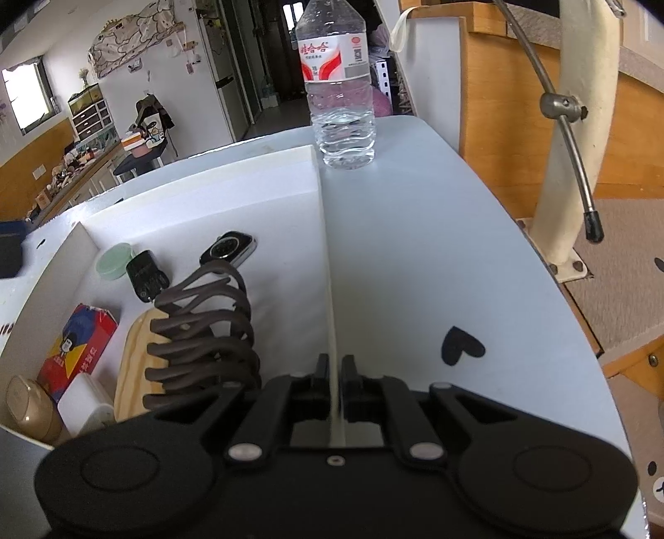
From the camera's point of view, which is nearer: the spot at (x=462, y=438) or the spot at (x=476, y=385)? spot at (x=462, y=438)
Give the 3D distance separating the spot at (x=462, y=438) and the spot at (x=476, y=385). In centimetres, please. Leave out the unit. 10
What's the range from the camera to the spot at (x=369, y=443) in centimetres? Leave out the unit. 12
how far behind the spot at (x=136, y=409), depth-wise, is the spot at (x=439, y=47) in centimetres? Leave out the unit. 15
Estimate, in the real 3D scene, the distance from the spot at (x=439, y=47) to the spot at (x=267, y=32). In centimetres, please. Leave out the unit. 413
Judge whether the spot at (x=382, y=40) lies more than 30 cm away from the camera. Yes.
What is the Euclidean distance between the spot at (x=136, y=409) and the spot at (x=382, y=40) in centimetres? Leave out the unit. 83
Find the depth of the spot at (x=267, y=32). In centimetres, please. Leave out the unit. 291
